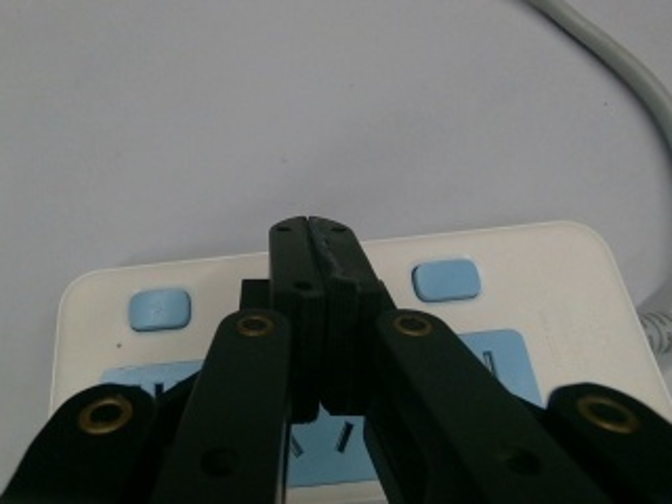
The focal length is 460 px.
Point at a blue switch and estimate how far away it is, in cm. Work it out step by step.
Pixel: (158, 309)
Edges: (129, 309), (190, 309)
Size in the image = 190 − 129 = 61 px
Physical size ≈ 1.8 cm
Depth = focal length × physical size ÷ size in the image = 460 × 1.8 ÷ 61 = 13.6 cm
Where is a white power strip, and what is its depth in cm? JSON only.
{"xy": [563, 305], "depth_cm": 12.8}
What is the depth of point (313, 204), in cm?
17.9
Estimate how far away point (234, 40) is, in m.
0.213
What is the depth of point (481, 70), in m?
0.197
